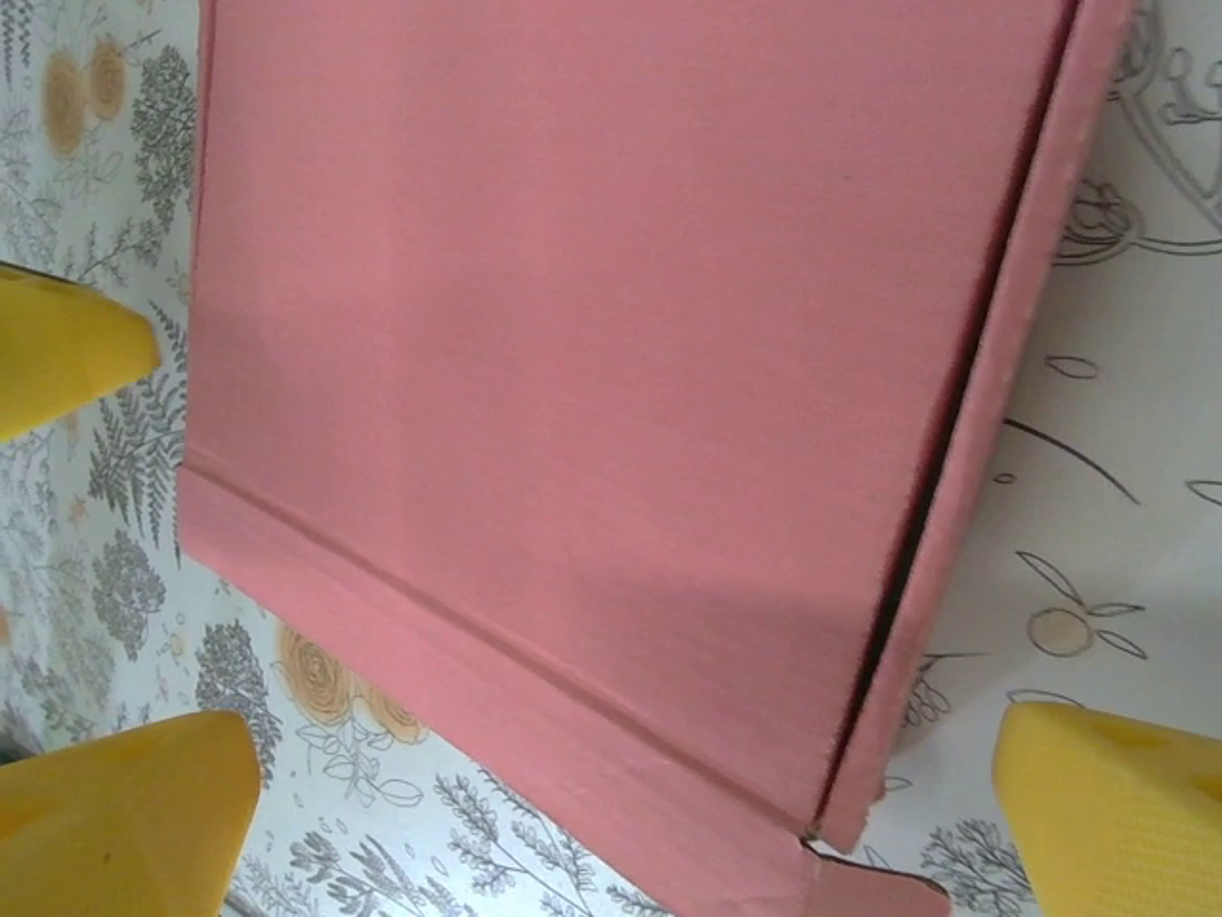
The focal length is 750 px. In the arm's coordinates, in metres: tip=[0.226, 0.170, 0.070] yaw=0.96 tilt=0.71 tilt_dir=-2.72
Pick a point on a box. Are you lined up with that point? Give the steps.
Box: at (613, 316)
Spot straight below the gripper: (730, 671)
Error right in the picture ≈ -0.020 m
Error up in the picture ≈ 0.055 m
Picture right, in the arm's axes = (cos(yaw), sin(yaw)) = (cos(0.96), sin(0.96)) = (0.574, 0.819)
Picture up, in the arm's axes = (-sin(yaw), cos(yaw)) = (-0.819, 0.574)
Move = error right * picture right + error up * picture up = -0.020 * (0.574, 0.819) + 0.055 * (-0.819, 0.574) = (-0.057, 0.015) m
Target = tip + move = (0.226, 0.170) + (-0.057, 0.015) = (0.169, 0.185) m
Length of the move = sqrt((-0.057)^2 + 0.015^2) = 0.059 m
Lined up (within 0.02 m)? 0.059 >= 0.02, so no
